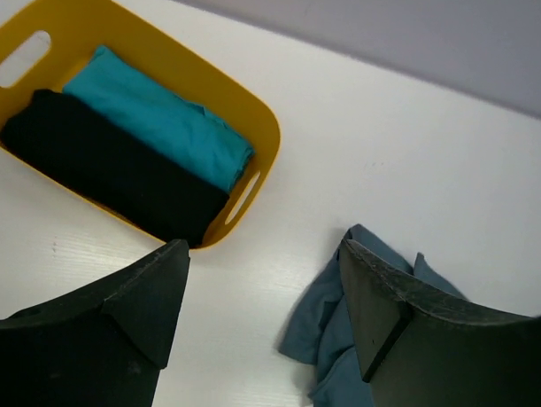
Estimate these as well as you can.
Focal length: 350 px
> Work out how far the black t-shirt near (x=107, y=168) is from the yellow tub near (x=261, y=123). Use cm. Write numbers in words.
nineteen centimetres
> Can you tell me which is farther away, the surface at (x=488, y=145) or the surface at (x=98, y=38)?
the surface at (x=488, y=145)
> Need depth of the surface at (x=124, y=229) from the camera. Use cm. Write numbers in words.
forty-five centimetres
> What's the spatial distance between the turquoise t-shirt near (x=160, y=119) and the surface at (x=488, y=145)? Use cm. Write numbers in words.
sixty-one centimetres
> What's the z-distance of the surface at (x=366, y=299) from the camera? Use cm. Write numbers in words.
ten centimetres
